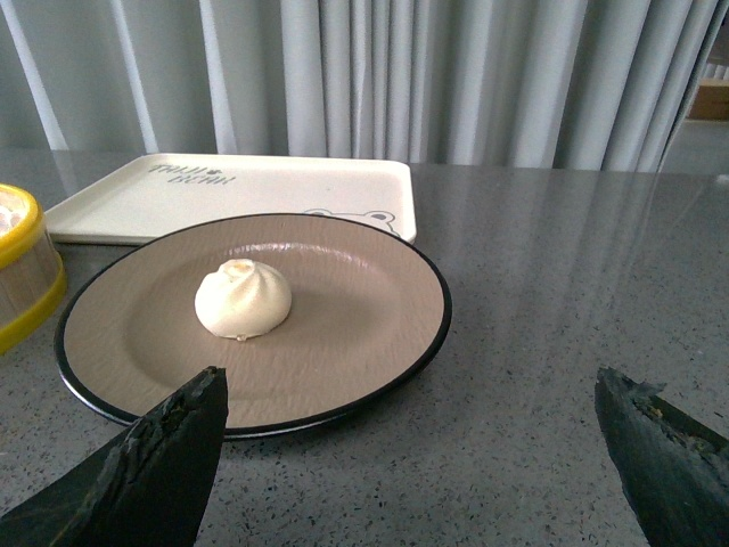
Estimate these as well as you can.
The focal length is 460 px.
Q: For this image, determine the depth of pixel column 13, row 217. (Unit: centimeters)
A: Approx. 35.7 cm
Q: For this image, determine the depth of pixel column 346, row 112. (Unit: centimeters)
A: Approx. 66.5 cm
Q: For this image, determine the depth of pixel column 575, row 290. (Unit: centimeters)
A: Approx. 37.9 cm
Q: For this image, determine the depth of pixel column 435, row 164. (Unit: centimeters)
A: Approx. 70.3 cm
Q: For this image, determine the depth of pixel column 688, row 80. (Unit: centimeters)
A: Approx. 61.0 cm
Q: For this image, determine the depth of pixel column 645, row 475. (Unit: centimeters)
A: Approx. 8.3 cm
